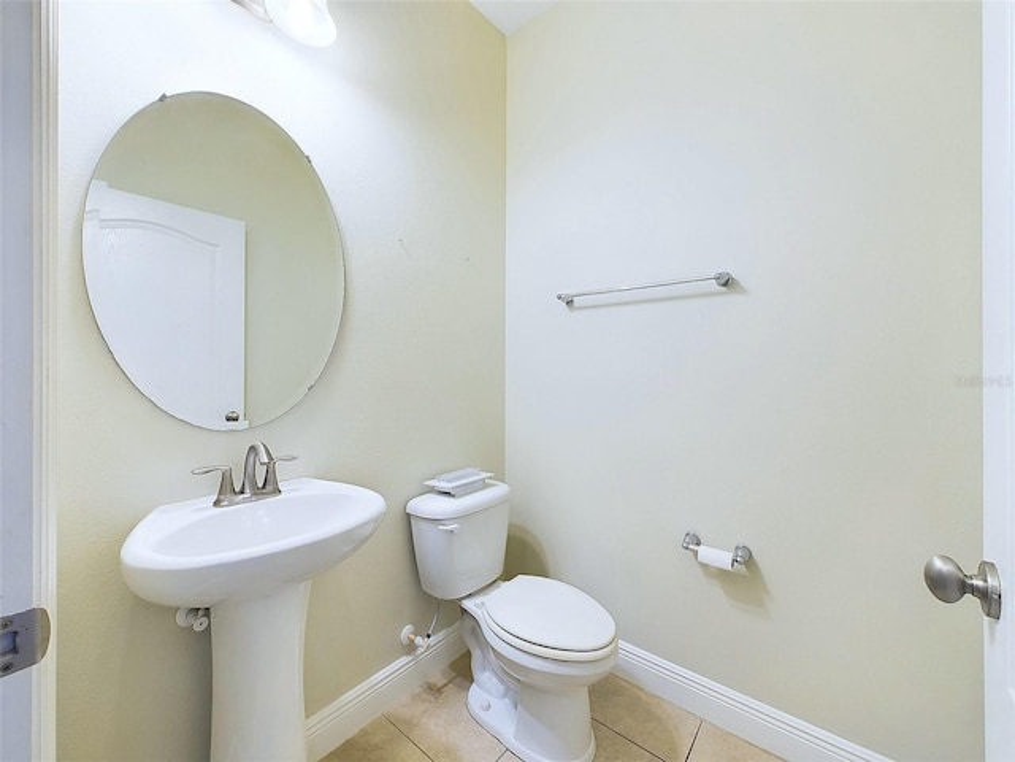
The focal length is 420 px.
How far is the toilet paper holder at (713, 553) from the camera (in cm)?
130.0
